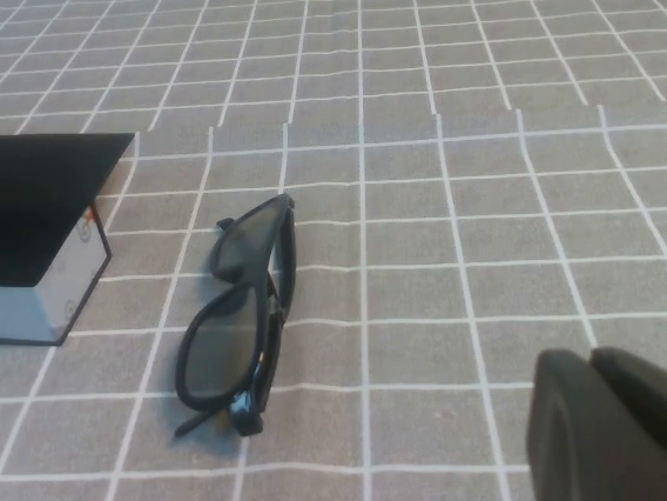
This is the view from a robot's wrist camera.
Measured in 3D, the distance from the spot at (511, 436) to the spot at (347, 471) is 0.065 m.
In this image, the depth of the spot at (42, 403) is roughly 0.300 m.
The range offset of the spot at (541, 249) beyond the spot at (236, 374) is 0.085 m.
Measured from the camera, the farther of the spot at (551, 93) and the spot at (347, 471) is the spot at (551, 93).
In camera coordinates, the spot at (511, 436) has a depth of 0.276 m.
From where the picture was taken, the spot at (221, 472) is about 0.269 m away.
From the spot at (551, 93) to the spot at (42, 403) it is 0.379 m.
